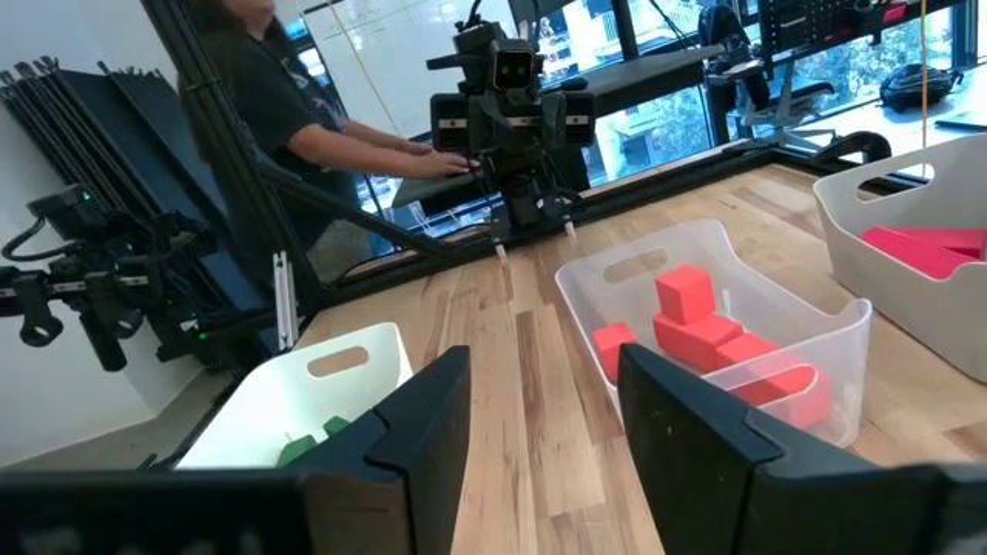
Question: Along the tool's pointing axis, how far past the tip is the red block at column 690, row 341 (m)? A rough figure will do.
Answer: 0.22 m along the approach axis.

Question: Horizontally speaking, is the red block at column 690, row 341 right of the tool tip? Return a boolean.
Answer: true

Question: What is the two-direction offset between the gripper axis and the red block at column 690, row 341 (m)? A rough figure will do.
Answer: Move 0.12 m to the right and 0.11 m down.

